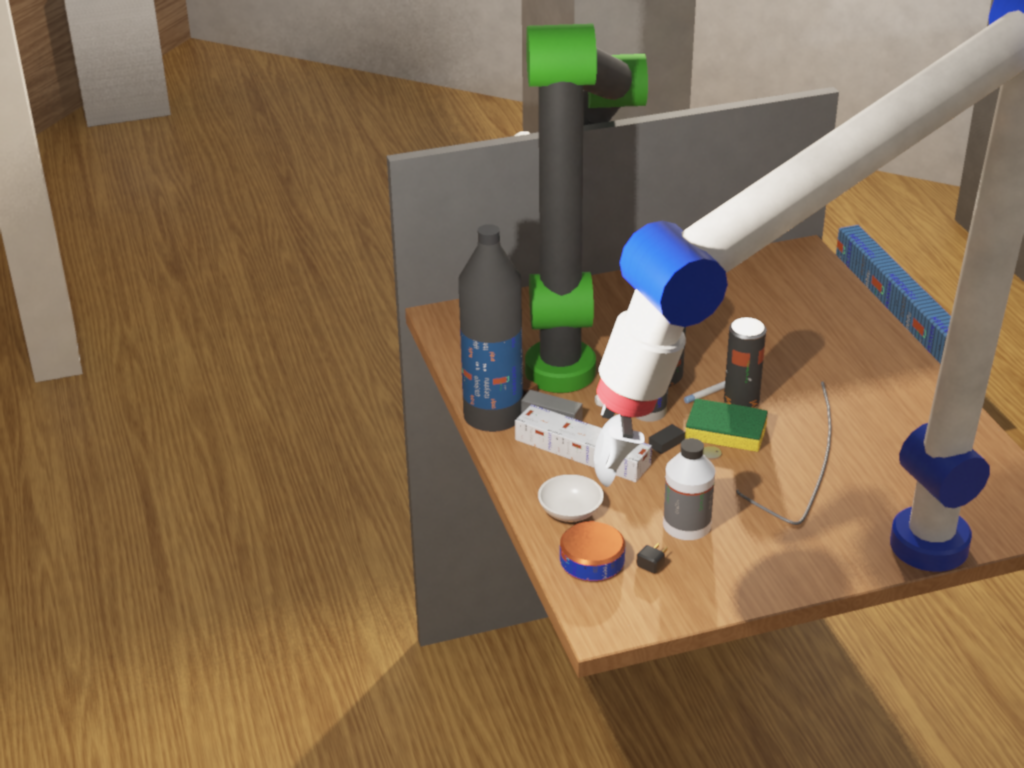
Range to the sponge at (726, 424)? In centimeters, please.
=> 227
Guess how far the plug at (651, 558) is from the lens. In centimeters, please.
=> 204
How far off is point (589, 354) from whoever took this picture? In centimeters, please.
=> 241
